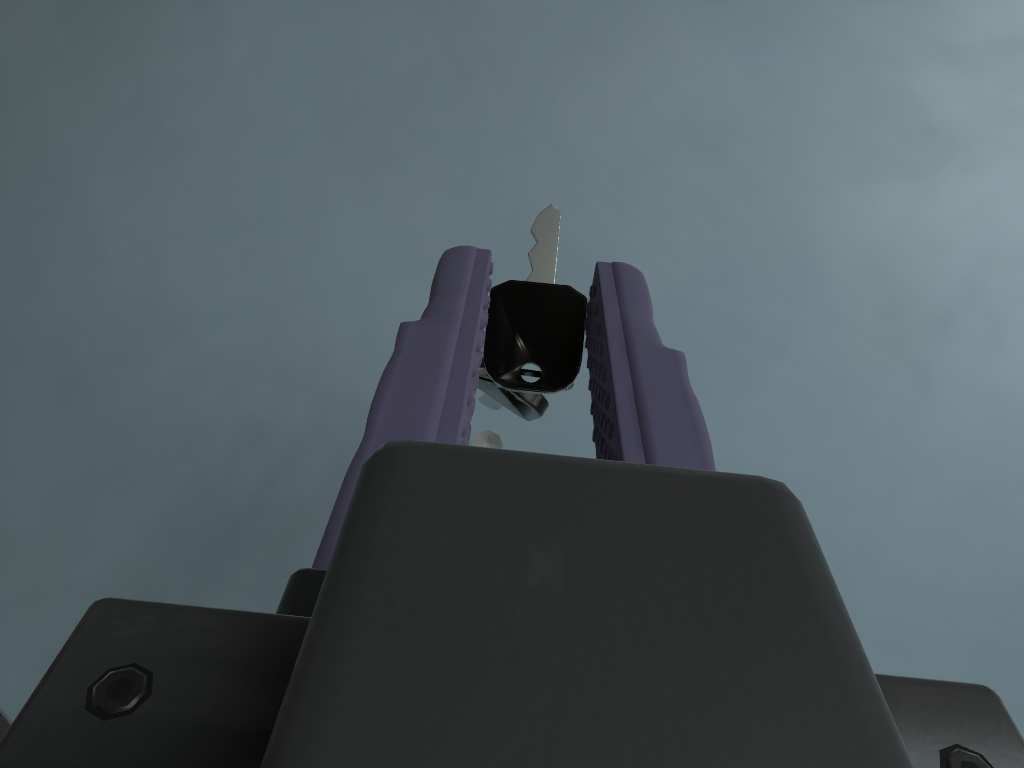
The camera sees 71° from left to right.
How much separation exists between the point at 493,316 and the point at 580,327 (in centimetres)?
2.0

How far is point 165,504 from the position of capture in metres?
0.284

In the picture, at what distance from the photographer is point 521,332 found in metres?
0.168

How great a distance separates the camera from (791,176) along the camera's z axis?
261 millimetres

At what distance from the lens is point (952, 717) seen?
0.061m

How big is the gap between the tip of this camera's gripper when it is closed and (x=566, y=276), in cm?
10.4

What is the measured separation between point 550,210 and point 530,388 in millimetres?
44

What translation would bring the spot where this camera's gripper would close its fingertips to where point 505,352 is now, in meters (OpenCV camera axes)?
(-0.008, 0.015, 0.000)

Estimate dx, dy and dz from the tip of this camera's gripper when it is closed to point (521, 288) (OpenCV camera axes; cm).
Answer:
(-0.4, 0.0, 0.2)

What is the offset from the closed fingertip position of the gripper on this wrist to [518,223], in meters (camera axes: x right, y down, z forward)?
(-0.004, -0.038, 0.105)

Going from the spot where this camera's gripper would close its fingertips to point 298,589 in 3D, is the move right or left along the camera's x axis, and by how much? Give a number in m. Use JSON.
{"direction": "left", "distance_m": 0.029}

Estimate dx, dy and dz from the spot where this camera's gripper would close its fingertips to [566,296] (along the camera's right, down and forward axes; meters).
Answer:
(0.006, 0.002, 0.002)

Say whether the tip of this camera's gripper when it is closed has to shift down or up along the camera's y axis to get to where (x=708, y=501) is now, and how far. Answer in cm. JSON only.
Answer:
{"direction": "down", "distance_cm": 3.0}

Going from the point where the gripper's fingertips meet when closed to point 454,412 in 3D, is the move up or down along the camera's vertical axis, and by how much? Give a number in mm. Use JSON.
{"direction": "down", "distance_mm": 27}

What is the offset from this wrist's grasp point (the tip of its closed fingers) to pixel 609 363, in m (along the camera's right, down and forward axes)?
(0.011, 0.019, -0.041)

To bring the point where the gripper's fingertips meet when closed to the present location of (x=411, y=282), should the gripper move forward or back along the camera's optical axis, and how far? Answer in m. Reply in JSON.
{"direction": "forward", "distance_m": 0.110}

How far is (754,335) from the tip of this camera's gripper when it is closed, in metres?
0.122

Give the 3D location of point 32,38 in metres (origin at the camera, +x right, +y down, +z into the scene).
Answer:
(-0.202, -0.145, 0.304)

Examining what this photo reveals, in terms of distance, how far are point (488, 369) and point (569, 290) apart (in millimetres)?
27

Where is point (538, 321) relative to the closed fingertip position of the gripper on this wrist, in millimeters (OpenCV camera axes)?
(0, 8, 1)
